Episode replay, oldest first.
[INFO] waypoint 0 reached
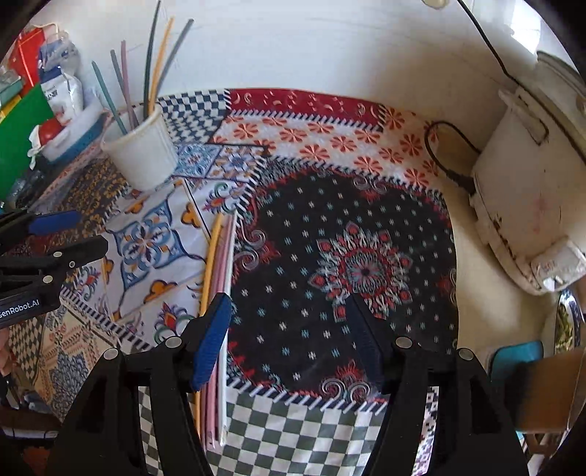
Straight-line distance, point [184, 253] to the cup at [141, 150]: 0.137 metres.
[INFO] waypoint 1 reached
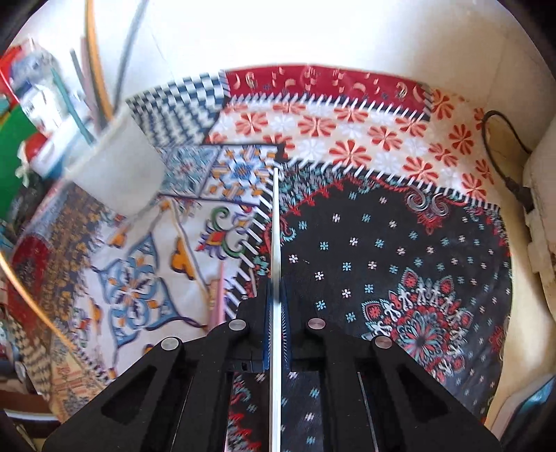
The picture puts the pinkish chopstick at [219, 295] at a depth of 0.149 metres.
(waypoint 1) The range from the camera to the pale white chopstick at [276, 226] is 0.149 metres.
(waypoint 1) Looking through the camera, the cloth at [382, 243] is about 0.145 metres away.
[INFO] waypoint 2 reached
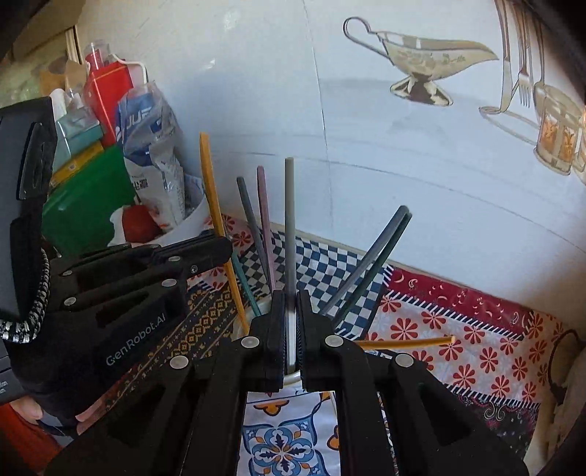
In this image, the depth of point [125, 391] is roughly 0.232 metres.
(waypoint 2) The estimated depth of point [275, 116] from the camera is 0.237 metres.
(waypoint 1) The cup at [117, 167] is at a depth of 0.147 metres.
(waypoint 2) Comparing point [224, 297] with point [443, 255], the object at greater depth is point [224, 297].
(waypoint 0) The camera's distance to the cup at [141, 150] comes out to 0.210 metres.
